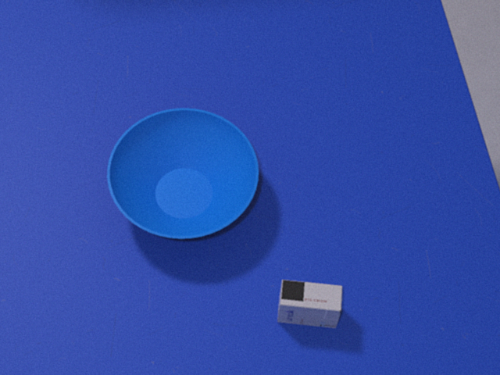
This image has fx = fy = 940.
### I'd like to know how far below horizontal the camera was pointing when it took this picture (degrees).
roughly 60°

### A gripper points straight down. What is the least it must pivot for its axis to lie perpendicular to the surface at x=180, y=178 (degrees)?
roughly 0°

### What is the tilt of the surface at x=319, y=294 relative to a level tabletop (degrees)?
roughly 0°

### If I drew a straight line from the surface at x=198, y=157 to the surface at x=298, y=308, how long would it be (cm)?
roughly 23.9cm

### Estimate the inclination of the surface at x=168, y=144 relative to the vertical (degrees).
roughly 47°

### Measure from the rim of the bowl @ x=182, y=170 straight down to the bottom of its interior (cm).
roughly 5.2cm

